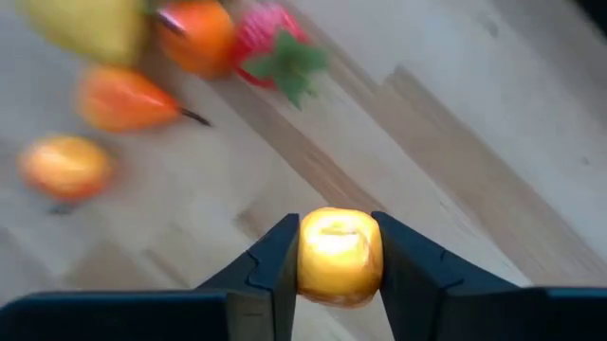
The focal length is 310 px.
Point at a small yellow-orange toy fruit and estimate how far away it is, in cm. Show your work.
Pixel: (340, 256)
Edge pixels: (340, 208), (340, 307)
Span in the image = 307 - 208 = 99 px
True span ≈ 2.8 cm
Depth = focal length × true span / span in the image = 310 × 2.8 / 99 = 8.8 cm
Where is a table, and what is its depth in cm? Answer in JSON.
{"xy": [494, 152], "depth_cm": 14.6}
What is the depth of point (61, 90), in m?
0.150
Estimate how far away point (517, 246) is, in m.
0.153
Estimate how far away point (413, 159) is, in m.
0.148
